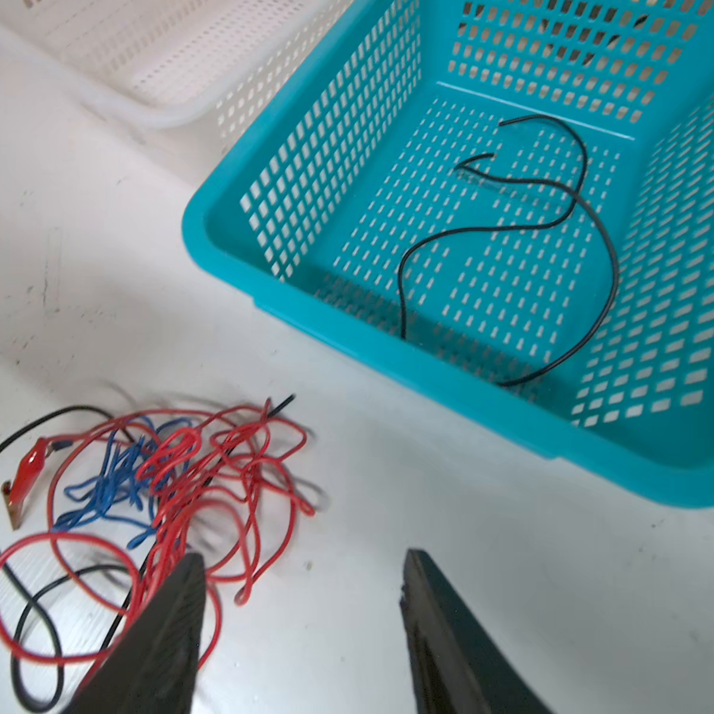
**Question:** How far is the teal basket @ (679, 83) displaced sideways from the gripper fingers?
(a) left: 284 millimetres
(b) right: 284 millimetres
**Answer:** (b)

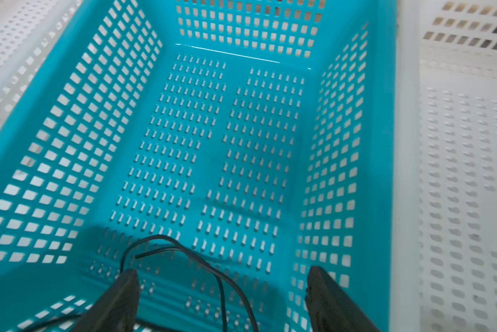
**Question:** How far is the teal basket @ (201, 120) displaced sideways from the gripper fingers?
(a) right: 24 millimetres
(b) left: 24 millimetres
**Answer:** (b)

